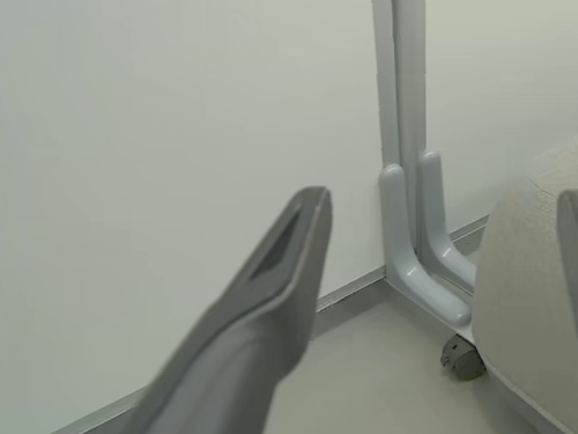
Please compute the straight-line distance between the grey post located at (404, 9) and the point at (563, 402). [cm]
Approximately 46.0 cm
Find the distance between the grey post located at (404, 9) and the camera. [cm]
Approximately 64.8 cm
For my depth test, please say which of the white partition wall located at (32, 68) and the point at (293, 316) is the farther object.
The white partition wall located at (32, 68)
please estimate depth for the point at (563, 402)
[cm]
Approximately 47.0 cm
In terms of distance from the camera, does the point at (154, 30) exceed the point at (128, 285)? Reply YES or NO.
NO
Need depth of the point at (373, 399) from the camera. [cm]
Approximately 69.4 cm
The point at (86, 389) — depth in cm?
Approximately 64.3 cm
